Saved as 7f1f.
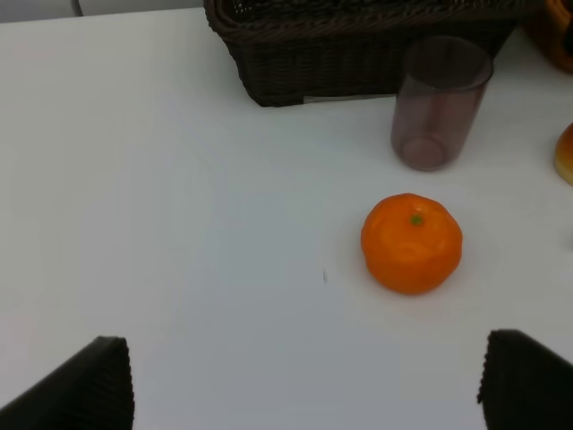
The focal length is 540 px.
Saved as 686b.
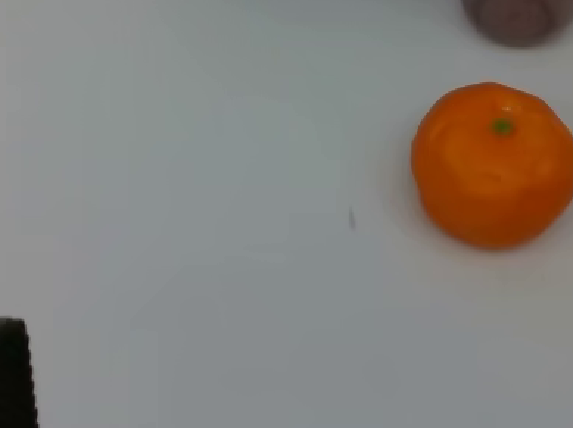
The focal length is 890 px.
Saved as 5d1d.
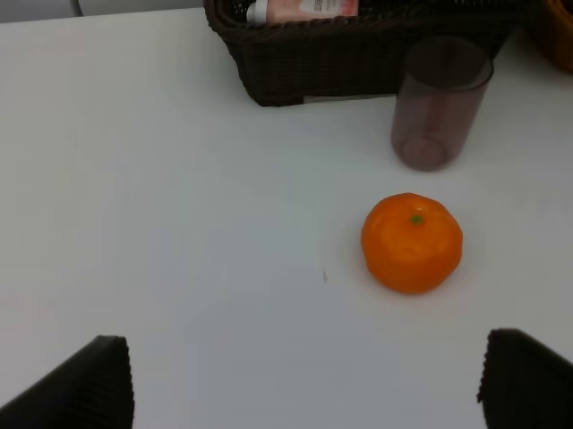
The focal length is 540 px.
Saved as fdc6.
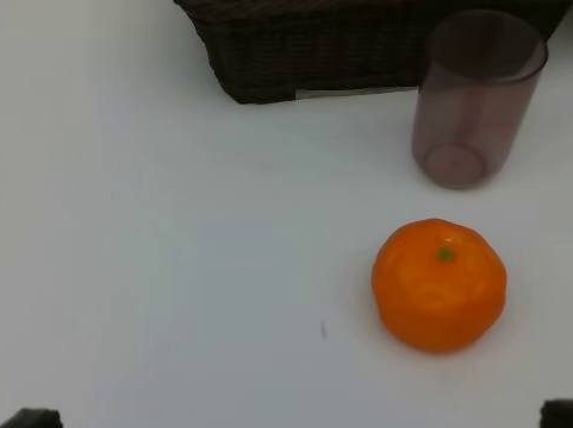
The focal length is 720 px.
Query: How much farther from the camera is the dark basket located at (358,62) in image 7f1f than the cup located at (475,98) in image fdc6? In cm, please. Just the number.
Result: 8.5
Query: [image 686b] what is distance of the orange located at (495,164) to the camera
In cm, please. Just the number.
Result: 39.2
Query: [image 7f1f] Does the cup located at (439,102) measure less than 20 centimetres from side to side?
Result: yes
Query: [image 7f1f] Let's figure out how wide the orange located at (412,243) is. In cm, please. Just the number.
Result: 7.4
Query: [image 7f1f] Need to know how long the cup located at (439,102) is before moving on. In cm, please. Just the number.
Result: 11.5
